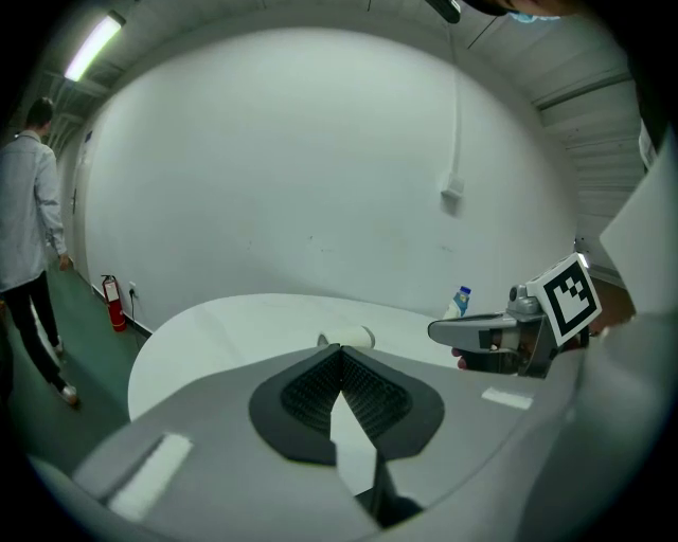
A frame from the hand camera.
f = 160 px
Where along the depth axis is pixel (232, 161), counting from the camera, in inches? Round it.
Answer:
Around 21 inches.
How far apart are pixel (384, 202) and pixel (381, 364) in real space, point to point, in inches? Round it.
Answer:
I get 25 inches.
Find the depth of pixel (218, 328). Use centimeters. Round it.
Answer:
Roughly 32 centimeters.
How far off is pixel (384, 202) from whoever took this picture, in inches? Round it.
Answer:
It's 23 inches away.
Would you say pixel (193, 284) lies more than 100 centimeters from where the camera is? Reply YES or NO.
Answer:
NO
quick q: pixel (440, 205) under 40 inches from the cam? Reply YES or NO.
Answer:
YES
